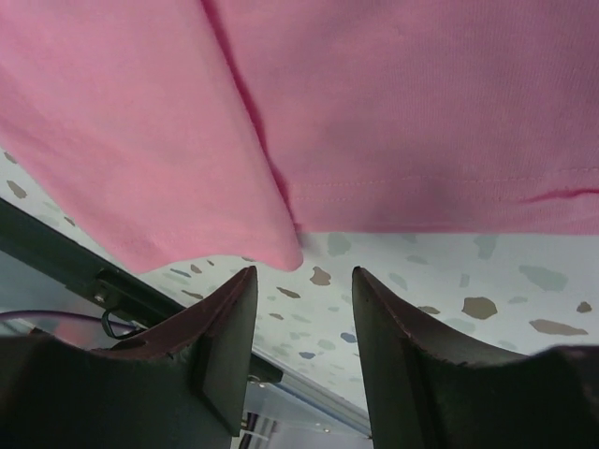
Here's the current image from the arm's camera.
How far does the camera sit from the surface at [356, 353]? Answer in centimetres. Roughly 27.3 cm.
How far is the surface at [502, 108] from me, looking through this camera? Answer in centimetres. That's 9.7 cm.
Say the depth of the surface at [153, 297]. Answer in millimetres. Estimated at 314 mm.
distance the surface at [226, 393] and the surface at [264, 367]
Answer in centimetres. I get 28.7 cm.
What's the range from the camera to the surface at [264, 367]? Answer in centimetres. Its depth is about 36.3 cm.
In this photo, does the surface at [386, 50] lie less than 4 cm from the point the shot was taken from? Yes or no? no
